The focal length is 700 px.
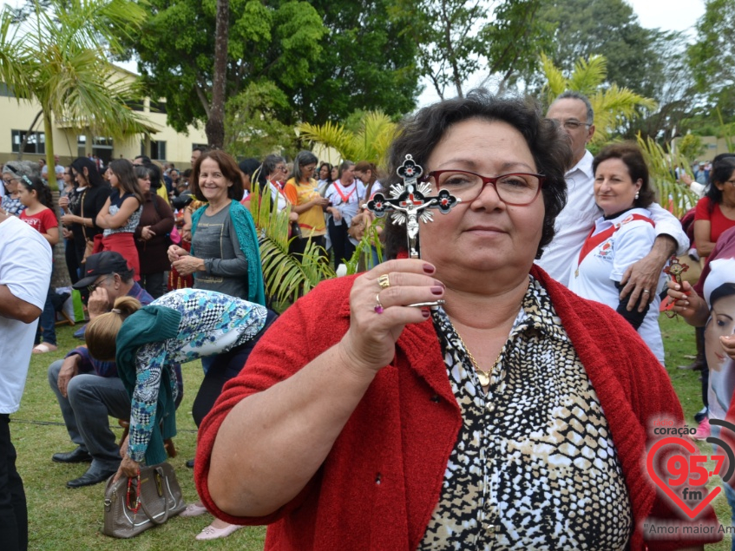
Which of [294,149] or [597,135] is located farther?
[294,149]

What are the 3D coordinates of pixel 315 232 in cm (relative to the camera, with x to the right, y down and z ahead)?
(-80, -65, 1082)

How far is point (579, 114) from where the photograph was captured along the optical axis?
4.41 meters

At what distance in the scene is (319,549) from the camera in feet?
5.16

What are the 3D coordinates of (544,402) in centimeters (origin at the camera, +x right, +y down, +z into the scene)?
(45, 32, 181)

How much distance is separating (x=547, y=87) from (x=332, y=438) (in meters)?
11.4

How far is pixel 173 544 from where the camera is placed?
423cm

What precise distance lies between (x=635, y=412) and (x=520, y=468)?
1.36ft

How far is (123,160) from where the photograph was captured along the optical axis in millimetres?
8404

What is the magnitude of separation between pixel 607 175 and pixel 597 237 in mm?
360

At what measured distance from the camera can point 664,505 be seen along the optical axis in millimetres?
1890

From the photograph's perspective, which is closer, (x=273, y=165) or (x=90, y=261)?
(x=90, y=261)

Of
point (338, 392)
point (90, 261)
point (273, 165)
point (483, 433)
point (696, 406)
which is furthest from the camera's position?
point (273, 165)

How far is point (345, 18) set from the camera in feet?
100

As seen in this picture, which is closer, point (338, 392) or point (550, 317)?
point (338, 392)

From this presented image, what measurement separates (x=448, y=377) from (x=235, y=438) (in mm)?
556

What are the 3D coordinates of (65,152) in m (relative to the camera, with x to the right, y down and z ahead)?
(-18.45, -7.53, 42.71)

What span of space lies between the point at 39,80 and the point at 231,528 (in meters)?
7.73

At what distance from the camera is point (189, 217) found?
806 centimetres

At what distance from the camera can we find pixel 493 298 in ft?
6.44

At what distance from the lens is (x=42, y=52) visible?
949 centimetres

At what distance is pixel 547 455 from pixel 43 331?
8.18 m

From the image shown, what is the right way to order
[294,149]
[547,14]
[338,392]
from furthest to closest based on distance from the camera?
[547,14] > [294,149] > [338,392]
